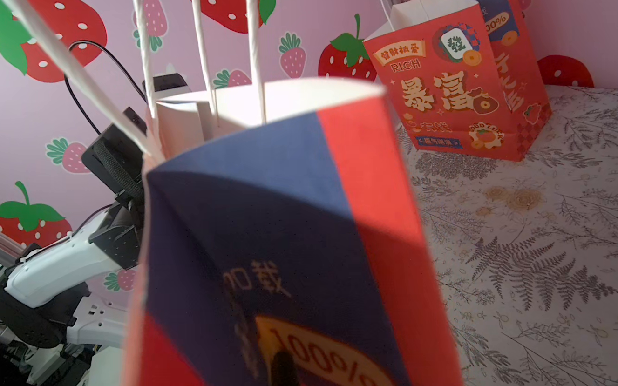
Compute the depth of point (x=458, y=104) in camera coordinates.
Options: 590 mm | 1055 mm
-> 590 mm
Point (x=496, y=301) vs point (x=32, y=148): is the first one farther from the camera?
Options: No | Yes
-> No
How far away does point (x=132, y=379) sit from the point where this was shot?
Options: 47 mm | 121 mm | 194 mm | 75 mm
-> 47 mm
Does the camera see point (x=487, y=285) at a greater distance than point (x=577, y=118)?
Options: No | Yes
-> No
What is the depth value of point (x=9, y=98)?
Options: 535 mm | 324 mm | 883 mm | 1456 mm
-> 535 mm
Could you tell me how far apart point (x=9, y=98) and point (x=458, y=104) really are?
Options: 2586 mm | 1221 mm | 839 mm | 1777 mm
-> 839 mm
